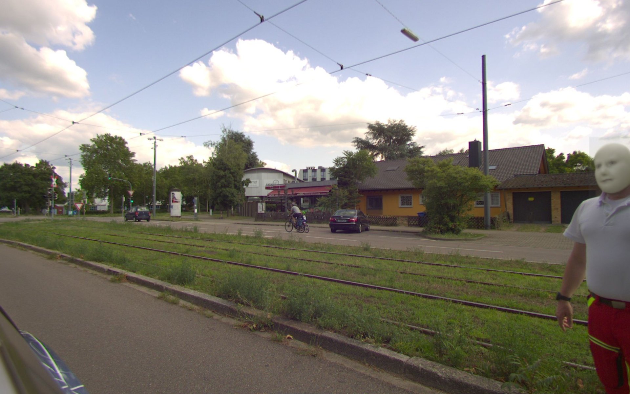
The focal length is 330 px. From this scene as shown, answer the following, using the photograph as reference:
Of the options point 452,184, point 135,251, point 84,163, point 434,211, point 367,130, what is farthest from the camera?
point 84,163

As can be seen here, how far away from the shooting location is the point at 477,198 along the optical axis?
1790 centimetres

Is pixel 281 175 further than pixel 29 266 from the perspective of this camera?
Yes

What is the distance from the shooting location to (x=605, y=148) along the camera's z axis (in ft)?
5.16

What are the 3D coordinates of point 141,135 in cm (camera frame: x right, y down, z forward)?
(-918, -318, 1779)

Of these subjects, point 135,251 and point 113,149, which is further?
point 113,149

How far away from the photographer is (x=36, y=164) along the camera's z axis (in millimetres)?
78354

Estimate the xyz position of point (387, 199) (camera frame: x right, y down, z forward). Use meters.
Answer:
(8.13, 0.41, 34.37)

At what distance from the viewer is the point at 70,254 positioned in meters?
9.30

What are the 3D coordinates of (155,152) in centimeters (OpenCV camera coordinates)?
(-2096, -570, 4435)

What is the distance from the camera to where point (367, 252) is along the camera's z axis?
10275 millimetres

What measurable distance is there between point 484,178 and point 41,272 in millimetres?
17475

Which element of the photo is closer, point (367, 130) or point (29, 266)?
point (29, 266)

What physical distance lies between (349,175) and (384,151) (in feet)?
91.7

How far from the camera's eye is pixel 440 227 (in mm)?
17811

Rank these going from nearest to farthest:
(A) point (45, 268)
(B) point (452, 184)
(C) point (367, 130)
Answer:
(A) point (45, 268)
(B) point (452, 184)
(C) point (367, 130)

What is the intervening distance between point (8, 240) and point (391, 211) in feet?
96.1

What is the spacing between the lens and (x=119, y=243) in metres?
13.8

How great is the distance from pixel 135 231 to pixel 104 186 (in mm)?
62299

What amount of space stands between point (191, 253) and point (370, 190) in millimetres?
25941

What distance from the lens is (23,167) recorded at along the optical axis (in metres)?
77.3

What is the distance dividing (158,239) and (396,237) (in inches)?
471

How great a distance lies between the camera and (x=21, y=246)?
38.5 feet
